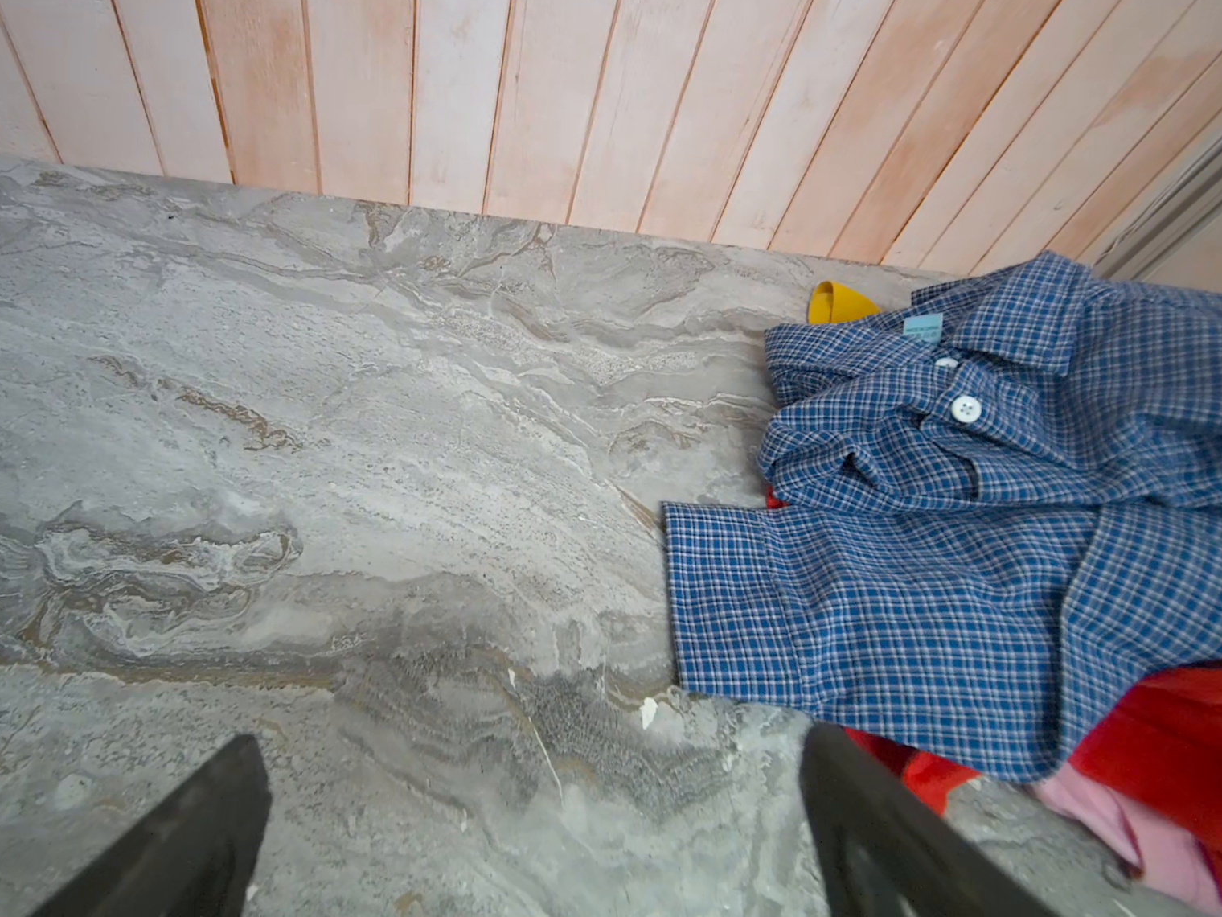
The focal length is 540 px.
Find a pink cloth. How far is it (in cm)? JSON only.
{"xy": [1150, 841], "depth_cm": 22.9}
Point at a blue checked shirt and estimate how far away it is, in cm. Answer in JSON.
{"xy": [1054, 543], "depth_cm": 24.7}
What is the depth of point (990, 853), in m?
0.23
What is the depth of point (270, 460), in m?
0.27
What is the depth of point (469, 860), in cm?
19.5
